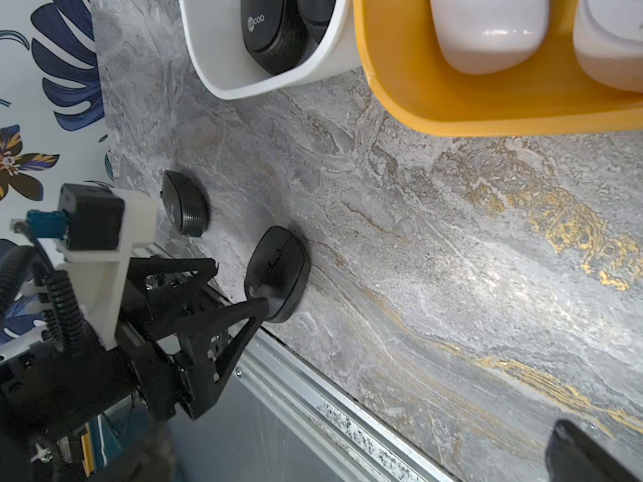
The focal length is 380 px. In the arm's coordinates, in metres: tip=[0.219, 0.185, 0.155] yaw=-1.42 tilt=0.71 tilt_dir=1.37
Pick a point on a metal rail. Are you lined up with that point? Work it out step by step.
Metal rail: pixel (367, 443)
Spot straight below the gripper: (540, 274)
Gap right in the image ≈ -0.126 m
Gap up in the image ≈ -0.179 m
Image right, in the arm's axes = (cos(yaw), sin(yaw)) = (cos(-1.42), sin(-1.42)) = (0.150, -0.989)
Image up, in the arm's axes = (-sin(yaw), cos(yaw)) = (0.989, 0.150)
Move = gap right × image right + gap up × image up = -0.126 × (0.150, -0.989) + (-0.179) × (0.989, 0.150) = (-0.196, 0.098) m
Target = tip + move = (0.219, 0.185) + (-0.196, 0.098) = (0.023, 0.283) m
Length of the move = √((-0.196)² + 0.098²) = 0.219 m
Lined up (within 0.02 m)? 0.219 ≥ 0.02, so no
